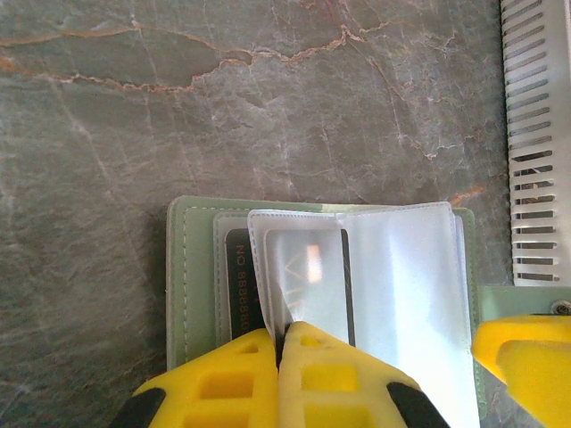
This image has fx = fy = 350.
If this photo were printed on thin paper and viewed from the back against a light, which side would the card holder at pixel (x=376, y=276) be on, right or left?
Left.

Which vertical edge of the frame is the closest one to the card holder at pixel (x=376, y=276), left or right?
Right.

